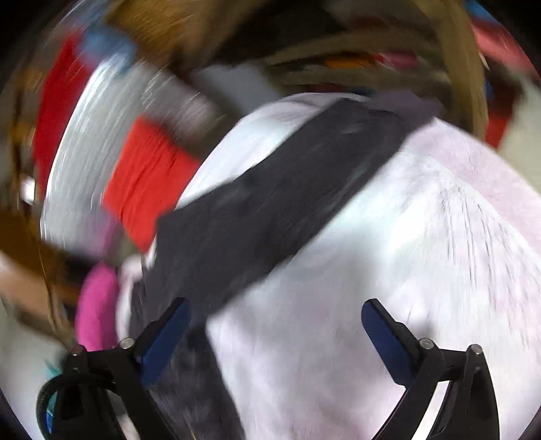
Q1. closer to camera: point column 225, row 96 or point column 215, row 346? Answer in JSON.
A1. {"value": "point column 215, row 346"}

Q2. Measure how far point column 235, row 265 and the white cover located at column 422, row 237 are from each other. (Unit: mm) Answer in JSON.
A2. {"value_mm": 154}

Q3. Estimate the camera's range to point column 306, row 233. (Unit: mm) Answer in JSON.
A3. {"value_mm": 166}

